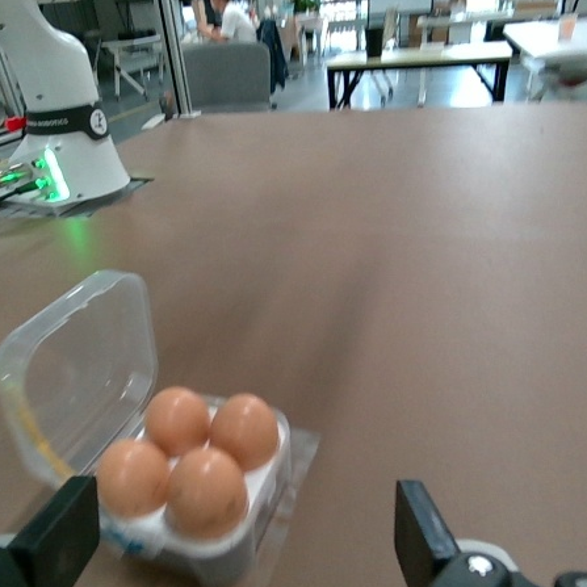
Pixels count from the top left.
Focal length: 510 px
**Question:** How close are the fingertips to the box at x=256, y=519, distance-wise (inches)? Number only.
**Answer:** 4.4

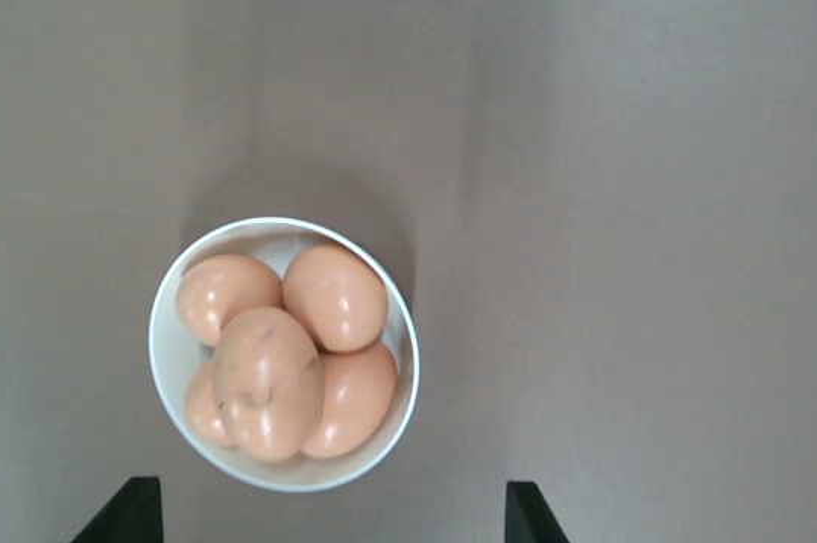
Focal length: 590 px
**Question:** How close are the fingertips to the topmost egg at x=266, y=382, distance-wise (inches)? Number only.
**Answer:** 2.2

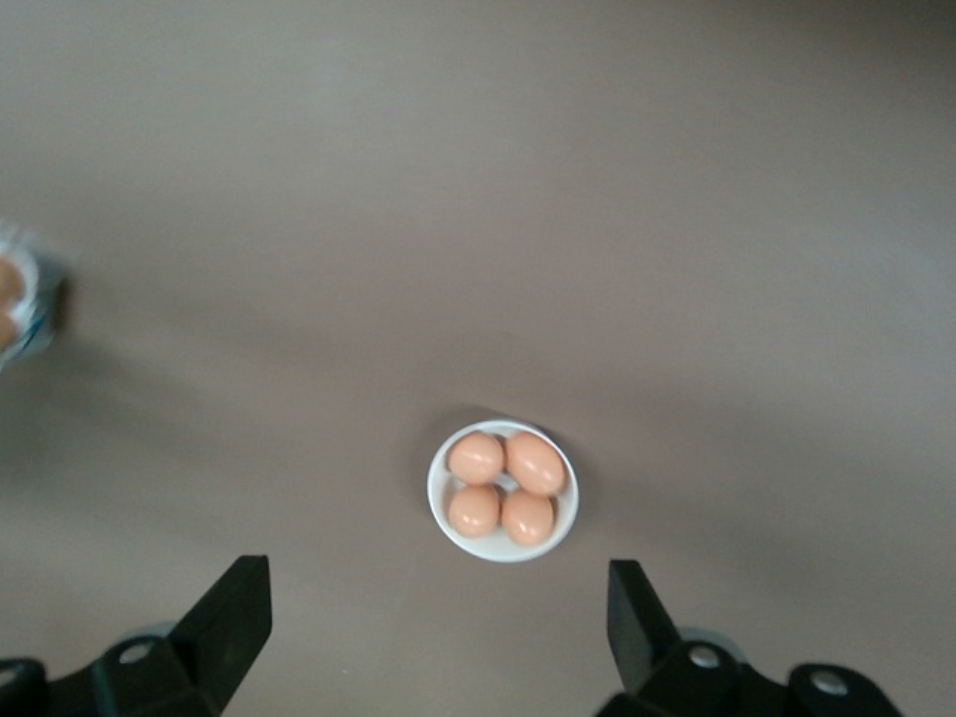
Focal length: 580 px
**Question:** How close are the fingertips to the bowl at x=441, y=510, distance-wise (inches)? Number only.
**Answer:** 12.1

